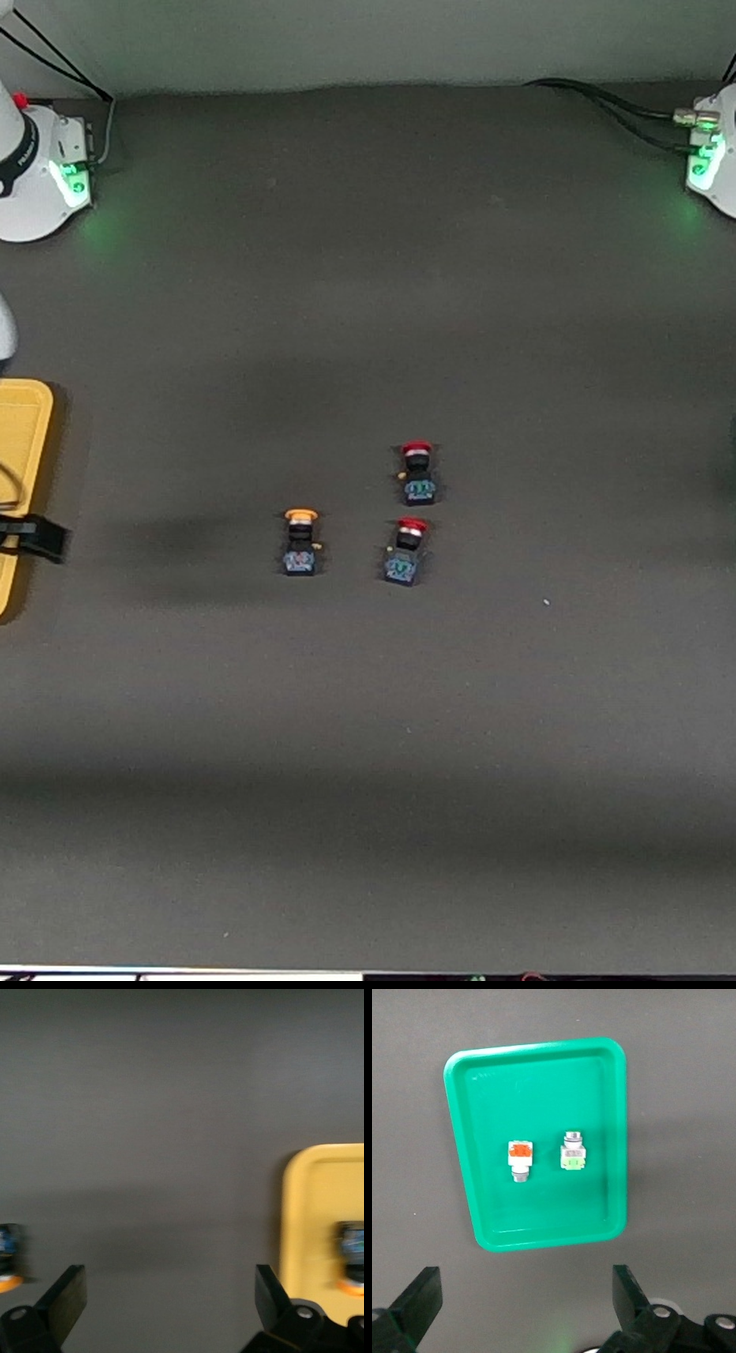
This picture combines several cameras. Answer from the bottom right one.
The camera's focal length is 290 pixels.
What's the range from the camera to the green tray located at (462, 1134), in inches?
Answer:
Approximately 17.5 inches.
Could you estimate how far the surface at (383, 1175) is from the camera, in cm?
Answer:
Somewhere near 48.4 centimetres.
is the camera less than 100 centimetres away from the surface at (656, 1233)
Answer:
yes
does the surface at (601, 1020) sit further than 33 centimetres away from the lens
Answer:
yes
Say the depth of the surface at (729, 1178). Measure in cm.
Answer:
Around 53.5 centimetres.
